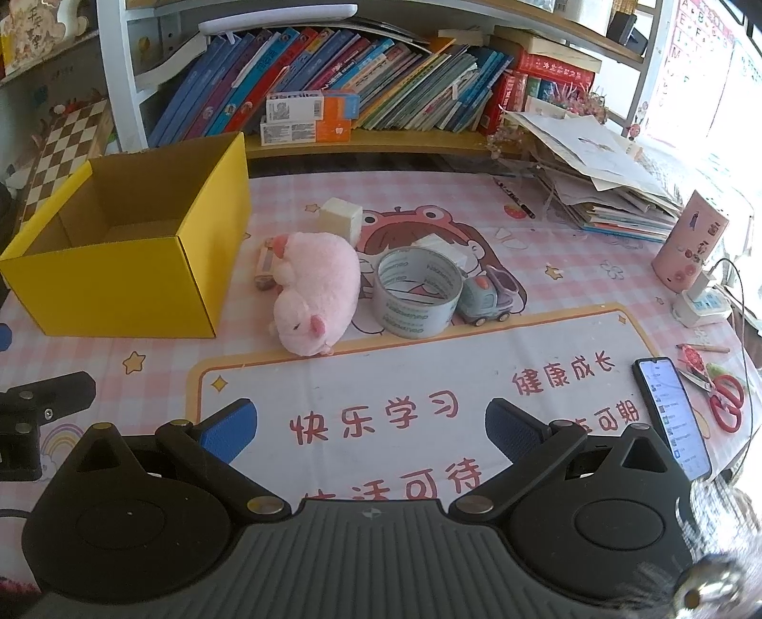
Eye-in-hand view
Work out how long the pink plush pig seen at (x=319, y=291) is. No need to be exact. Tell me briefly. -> 4 inches, roughly.
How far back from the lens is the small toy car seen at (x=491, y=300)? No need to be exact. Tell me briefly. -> The depth is 13 inches.
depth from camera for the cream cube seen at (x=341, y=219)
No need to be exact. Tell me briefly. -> Depth: 14 inches.
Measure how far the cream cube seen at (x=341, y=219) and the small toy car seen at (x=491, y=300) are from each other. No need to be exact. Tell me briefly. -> I get 7 inches.
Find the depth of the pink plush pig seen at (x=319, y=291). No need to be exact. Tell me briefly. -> The camera is 11 inches from the pink plush pig seen at (x=319, y=291).
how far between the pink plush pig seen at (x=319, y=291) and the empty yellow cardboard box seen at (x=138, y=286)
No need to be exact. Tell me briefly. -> About 6 inches, straight-line.
